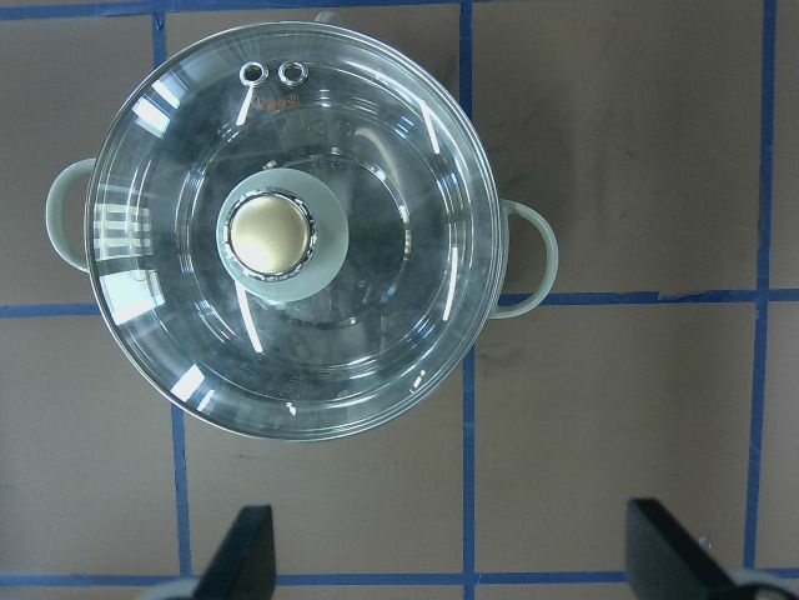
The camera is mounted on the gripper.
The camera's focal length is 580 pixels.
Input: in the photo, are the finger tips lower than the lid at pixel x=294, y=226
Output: Yes.
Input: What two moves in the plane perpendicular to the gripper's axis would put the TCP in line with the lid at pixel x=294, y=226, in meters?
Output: Move 0.063 meters left and 0.082 meters up.
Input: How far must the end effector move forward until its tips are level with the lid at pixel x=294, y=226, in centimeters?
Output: About 12.0 centimeters.
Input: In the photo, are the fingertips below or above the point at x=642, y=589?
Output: In the photo, the fingertips are above the point at x=642, y=589.
